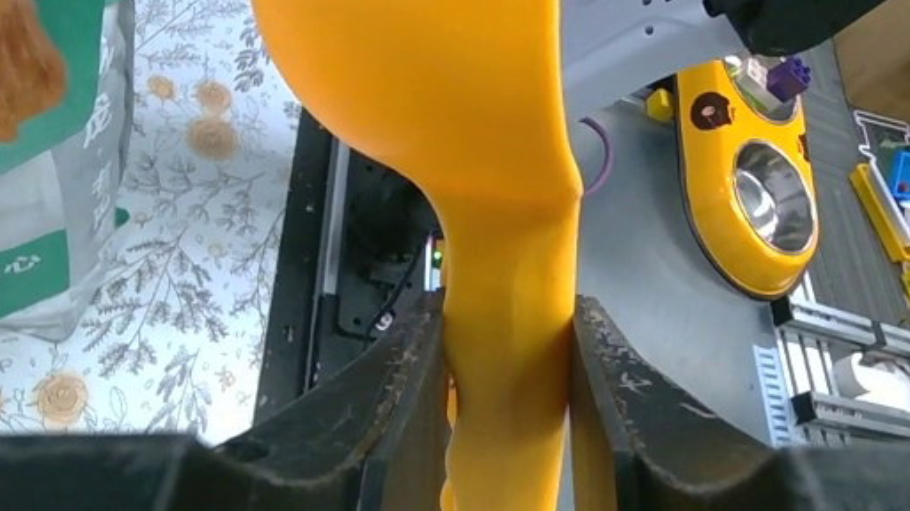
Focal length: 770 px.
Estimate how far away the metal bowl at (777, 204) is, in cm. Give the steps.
Actual span ≈ 13.8 cm
Edge pixels: (747, 143), (802, 252)
Apparent span = √((802 - 747)² + (252 - 143)²) = 122 px
Distance = focal length × actual span / apparent span = 770 × 13.8 / 122 = 87.1 cm
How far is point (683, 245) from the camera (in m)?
0.832
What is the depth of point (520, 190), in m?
0.116
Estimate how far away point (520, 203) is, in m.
0.117
